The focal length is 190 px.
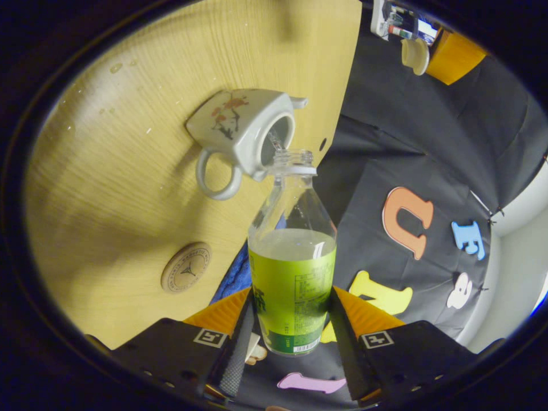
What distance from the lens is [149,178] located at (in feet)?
0.376

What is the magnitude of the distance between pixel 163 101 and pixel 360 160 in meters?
0.881

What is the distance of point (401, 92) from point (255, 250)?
907 millimetres

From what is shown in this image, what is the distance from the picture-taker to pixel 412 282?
555mm

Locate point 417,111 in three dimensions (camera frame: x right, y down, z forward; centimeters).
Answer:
(65.3, -52.5, 54.4)

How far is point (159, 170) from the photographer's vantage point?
12.0 cm

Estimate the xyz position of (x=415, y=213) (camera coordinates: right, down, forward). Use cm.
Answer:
(68.1, 3.8, 69.3)

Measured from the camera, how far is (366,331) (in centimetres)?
6.2

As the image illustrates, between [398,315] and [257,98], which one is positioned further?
[398,315]

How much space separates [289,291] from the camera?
0.316ft

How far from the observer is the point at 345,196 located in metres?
0.711

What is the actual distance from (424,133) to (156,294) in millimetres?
1207

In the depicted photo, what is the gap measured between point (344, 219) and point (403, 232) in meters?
0.308

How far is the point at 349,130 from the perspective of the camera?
0.874m

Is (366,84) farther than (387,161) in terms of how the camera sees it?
No

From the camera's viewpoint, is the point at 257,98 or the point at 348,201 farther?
the point at 348,201

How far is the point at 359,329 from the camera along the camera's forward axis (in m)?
0.066
